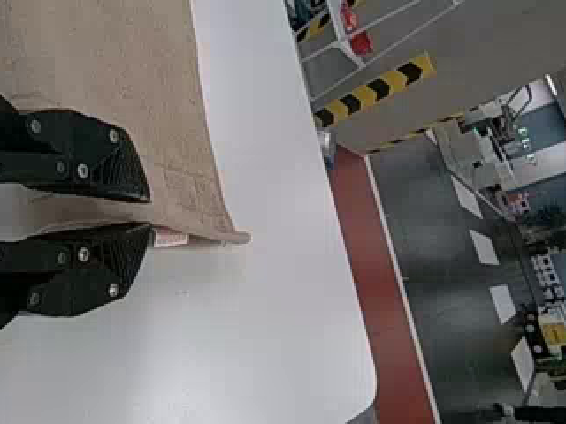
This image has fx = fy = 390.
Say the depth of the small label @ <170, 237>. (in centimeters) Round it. 27
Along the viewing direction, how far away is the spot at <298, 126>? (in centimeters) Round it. 51
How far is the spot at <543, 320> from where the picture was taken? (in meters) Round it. 7.08
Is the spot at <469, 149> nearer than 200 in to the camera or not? no
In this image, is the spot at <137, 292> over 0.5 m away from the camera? no
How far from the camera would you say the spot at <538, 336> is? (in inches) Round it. 284
